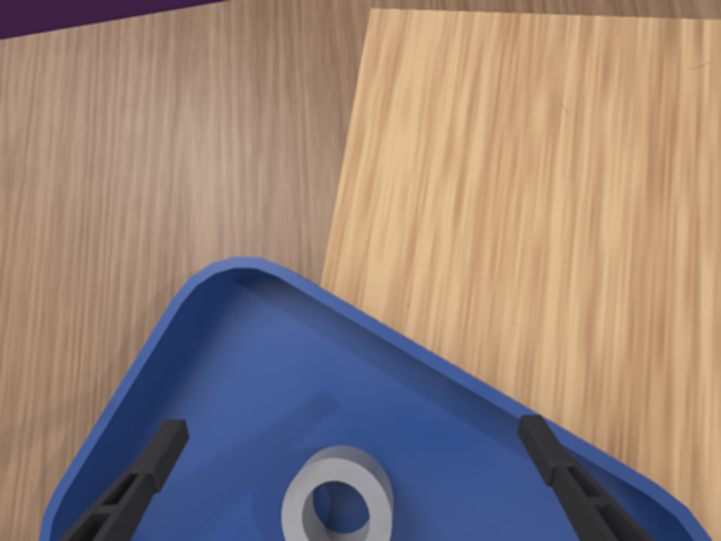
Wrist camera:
spatial distance the surface at [238, 505] to the surface at [354, 167] (inches) ... 8
the surface at [238, 505] depth value (inches) ... 7
the surface at [426, 12] → the surface at [514, 505] length (inches) ... 11
